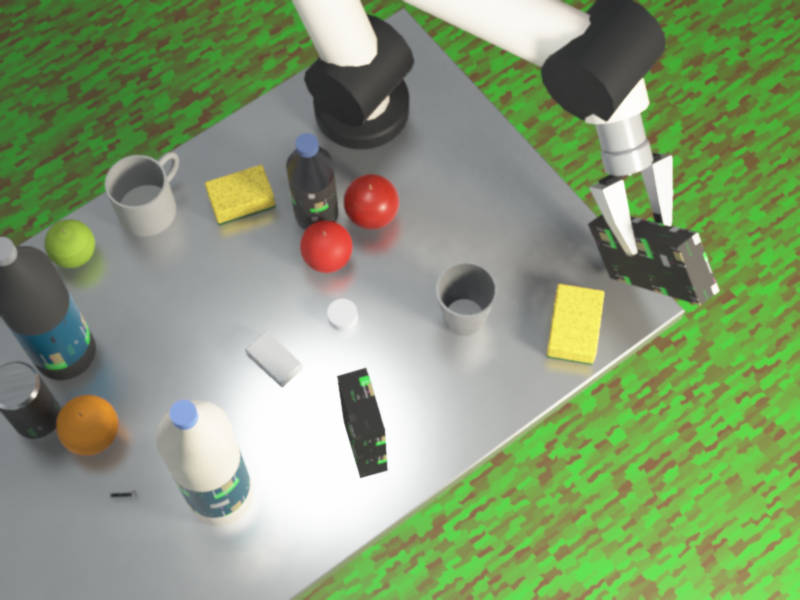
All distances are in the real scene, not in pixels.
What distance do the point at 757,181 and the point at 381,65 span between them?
1.371m

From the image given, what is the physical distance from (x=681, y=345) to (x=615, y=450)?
0.912ft

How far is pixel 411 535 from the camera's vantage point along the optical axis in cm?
262.2

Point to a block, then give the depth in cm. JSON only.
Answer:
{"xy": [274, 359], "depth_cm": 180.0}

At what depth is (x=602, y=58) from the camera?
160.1 cm

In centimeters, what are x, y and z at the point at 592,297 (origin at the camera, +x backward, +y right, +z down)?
(-182.1, 26.5, -0.3)

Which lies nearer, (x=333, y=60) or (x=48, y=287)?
(x=48, y=287)

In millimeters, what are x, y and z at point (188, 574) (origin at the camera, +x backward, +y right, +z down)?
(-1702, -272, 353)

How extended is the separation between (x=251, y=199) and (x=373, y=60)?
263mm

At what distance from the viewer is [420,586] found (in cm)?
257.9

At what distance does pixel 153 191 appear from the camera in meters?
1.936

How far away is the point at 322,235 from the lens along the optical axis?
6.005 feet

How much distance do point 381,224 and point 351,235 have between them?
0.057m

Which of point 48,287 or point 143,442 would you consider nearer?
point 48,287

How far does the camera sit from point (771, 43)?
3.109 m

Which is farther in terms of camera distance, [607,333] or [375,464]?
[607,333]

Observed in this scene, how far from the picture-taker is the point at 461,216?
1.918 meters

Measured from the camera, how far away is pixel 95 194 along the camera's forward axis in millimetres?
2956

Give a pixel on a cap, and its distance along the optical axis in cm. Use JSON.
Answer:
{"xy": [342, 315], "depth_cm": 183.2}
